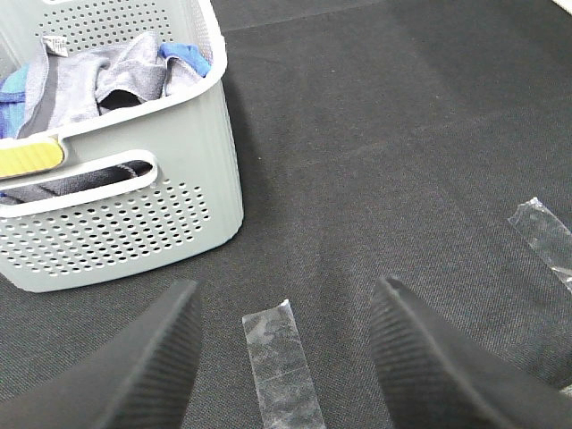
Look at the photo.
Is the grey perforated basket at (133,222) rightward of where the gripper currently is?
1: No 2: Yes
1: No
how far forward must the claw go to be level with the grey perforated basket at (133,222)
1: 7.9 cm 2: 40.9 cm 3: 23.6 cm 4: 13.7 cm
3: 23.6 cm
